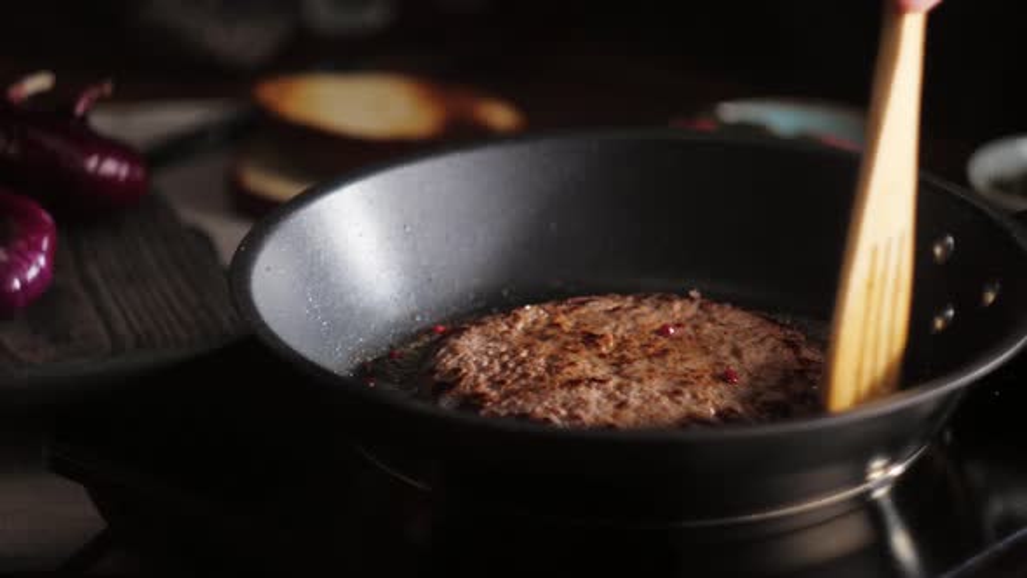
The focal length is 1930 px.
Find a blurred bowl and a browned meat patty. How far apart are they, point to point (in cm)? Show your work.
Blurred bowl: pixel (796, 119), depth ~ 90.3 cm
Browned meat patty: pixel (630, 362), depth ~ 58.5 cm
Offset across the image ~ 14.1 cm
Depth offset = 90.3 - 58.5 = 31.8 cm
Total distance = sqrt(offset across the image**2 + depth offset**2) = sqrt(14.1**2 + 31.8**2) = 34.8 cm
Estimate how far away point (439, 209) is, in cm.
65.3
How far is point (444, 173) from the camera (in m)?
0.652
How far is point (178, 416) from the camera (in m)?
0.574
